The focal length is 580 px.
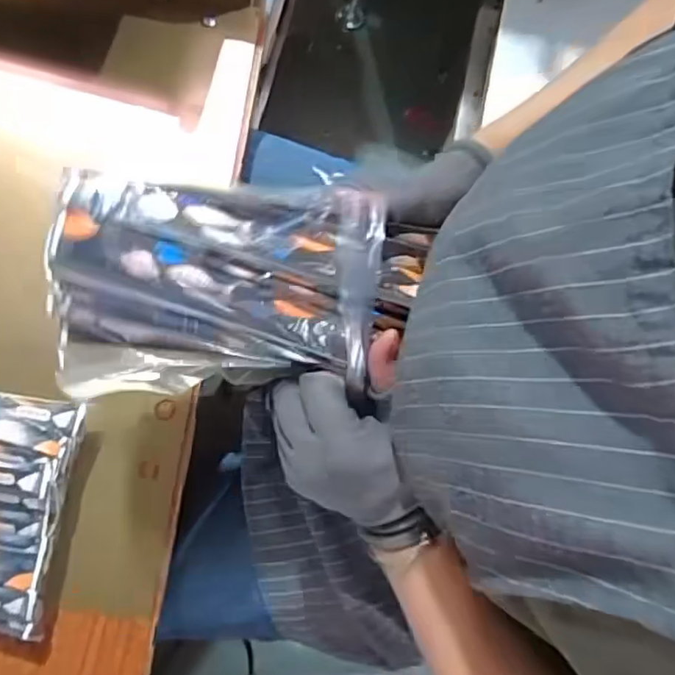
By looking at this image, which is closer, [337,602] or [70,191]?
[70,191]

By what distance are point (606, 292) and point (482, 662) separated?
0.21 metres

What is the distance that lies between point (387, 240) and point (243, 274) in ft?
0.28

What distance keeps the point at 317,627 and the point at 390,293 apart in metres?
0.30

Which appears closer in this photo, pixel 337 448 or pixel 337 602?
pixel 337 448

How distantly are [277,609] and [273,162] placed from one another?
380 millimetres

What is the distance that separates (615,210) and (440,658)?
0.25 meters

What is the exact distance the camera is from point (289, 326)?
12.62 inches

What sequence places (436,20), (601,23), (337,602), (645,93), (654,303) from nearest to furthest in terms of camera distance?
(654,303) → (645,93) → (337,602) → (601,23) → (436,20)

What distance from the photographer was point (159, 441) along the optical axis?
454 mm

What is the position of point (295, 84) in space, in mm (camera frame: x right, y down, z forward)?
(-101, -579, 1282)

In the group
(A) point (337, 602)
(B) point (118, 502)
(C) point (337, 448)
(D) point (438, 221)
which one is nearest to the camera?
(C) point (337, 448)

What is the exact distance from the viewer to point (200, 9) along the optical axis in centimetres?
51.8

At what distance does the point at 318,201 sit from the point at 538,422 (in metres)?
0.16

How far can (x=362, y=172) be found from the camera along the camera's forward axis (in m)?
0.55

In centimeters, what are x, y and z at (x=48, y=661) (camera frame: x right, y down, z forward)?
(-21.1, 23.2, 41.5)

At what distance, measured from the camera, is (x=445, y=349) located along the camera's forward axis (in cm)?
28.3

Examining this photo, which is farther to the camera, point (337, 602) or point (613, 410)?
point (337, 602)

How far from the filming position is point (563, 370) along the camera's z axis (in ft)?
0.79

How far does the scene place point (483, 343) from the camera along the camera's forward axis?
0.27m

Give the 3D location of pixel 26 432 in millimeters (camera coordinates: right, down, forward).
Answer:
(-223, 67, 392)

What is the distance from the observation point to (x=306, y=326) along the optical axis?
0.32m

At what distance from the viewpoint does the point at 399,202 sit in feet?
1.16
